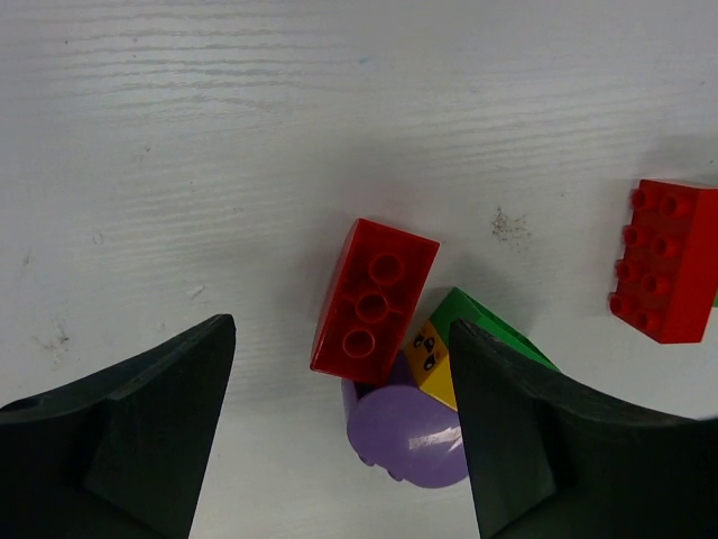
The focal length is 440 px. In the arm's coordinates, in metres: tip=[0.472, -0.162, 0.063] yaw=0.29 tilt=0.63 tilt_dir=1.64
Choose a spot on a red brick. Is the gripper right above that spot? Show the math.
Red brick: at (375, 300)
Where the gripper would land: (333, 310)
Gap right in the picture ≈ 0.016 m
Gap up in the picture ≈ 0.002 m
Picture right, in the arm's axes = (cos(yaw), sin(yaw)) = (cos(0.29), sin(0.29)) = (0.958, 0.286)
Picture up, in the arm's axes = (-sin(yaw), cos(yaw)) = (-0.286, 0.958)
Move = gap right × picture right + gap up × picture up = 0.016 × (0.958, 0.286) + 0.002 × (-0.286, 0.958) = (0.015, 0.006) m
Goal = tip + move = (0.472, -0.162) + (0.015, 0.006) = (0.487, -0.156) m
Length of the move = √(0.015² + 0.006²) = 0.016 m
Lined up (within 0.02 m)? 0.016 < 0.02, so yes
